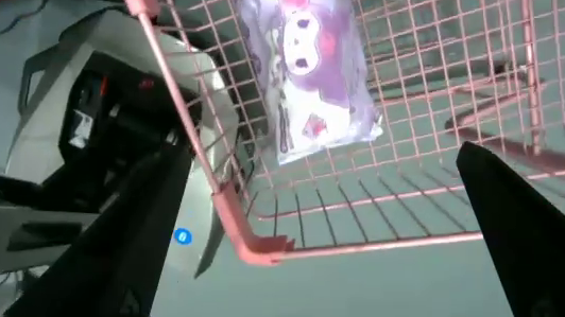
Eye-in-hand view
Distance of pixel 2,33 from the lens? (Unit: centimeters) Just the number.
105.6
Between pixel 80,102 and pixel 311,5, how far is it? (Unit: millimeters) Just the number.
820
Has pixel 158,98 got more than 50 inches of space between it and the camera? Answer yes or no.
No
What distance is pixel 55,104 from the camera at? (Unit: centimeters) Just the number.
87.6
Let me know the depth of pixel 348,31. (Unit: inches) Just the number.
10.7
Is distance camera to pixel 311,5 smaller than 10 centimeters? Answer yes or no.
No
